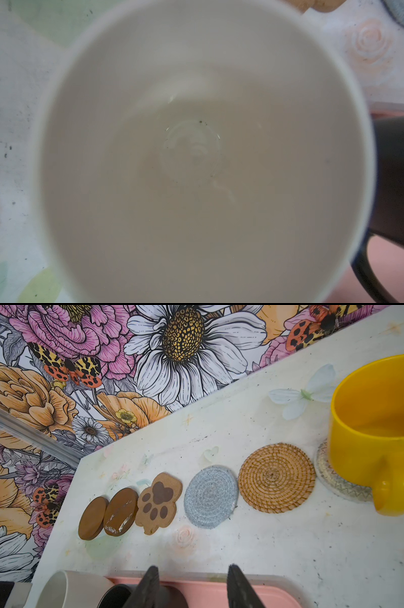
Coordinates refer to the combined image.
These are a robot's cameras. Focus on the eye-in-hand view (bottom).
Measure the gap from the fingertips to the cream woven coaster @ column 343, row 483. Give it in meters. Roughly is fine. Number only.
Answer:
0.23
